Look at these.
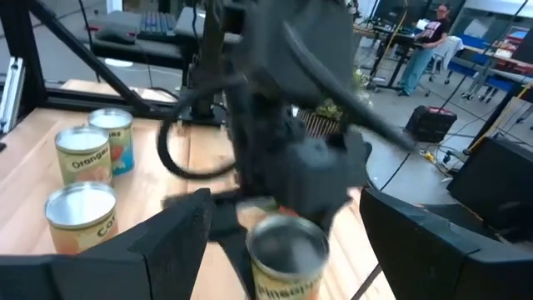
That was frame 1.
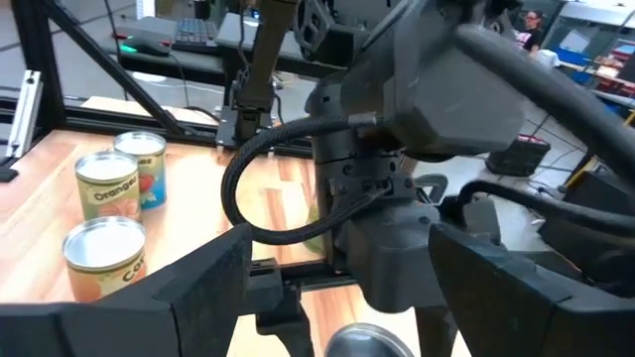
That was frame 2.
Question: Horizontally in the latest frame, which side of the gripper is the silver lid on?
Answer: left

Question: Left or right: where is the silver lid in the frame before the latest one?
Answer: left

